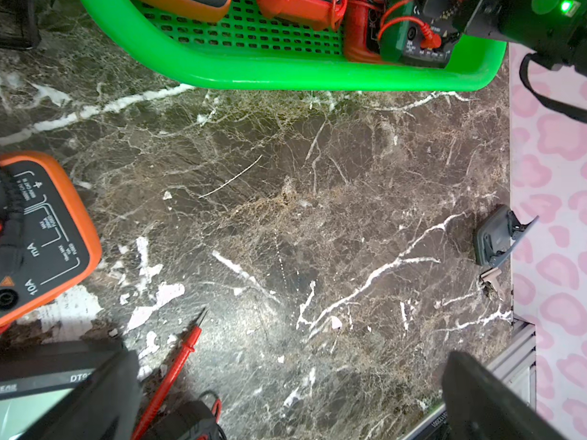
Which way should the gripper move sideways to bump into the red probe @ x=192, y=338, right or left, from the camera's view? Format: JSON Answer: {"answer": "left"}
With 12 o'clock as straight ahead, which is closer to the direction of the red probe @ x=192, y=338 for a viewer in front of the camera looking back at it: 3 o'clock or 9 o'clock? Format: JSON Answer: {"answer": "3 o'clock"}
